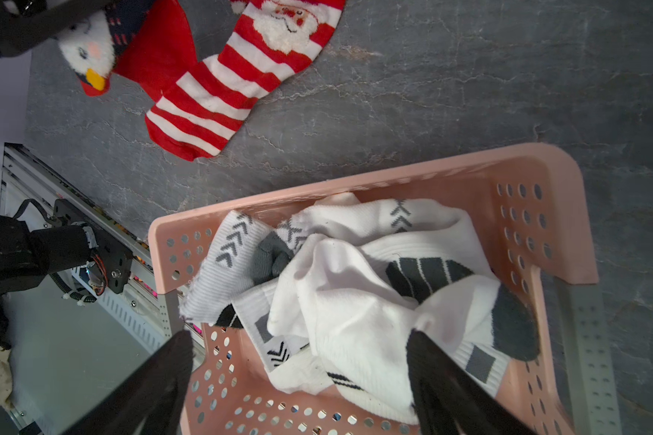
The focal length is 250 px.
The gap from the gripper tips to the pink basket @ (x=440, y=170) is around 0.111 metres.
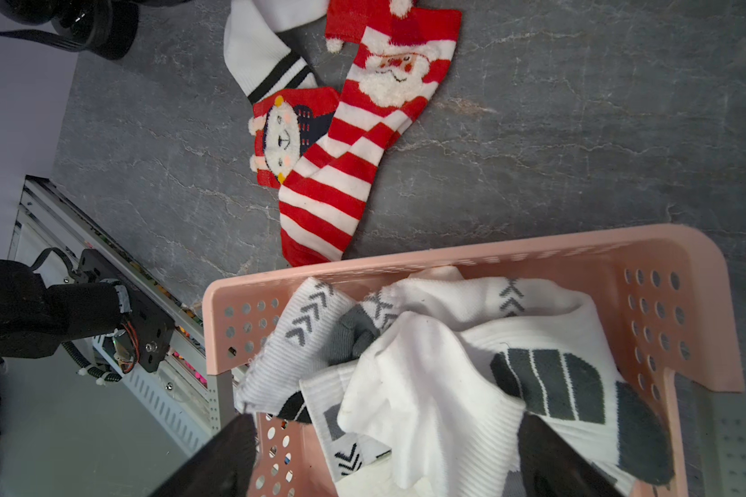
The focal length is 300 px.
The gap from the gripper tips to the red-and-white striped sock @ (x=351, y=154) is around 0.210 metres.
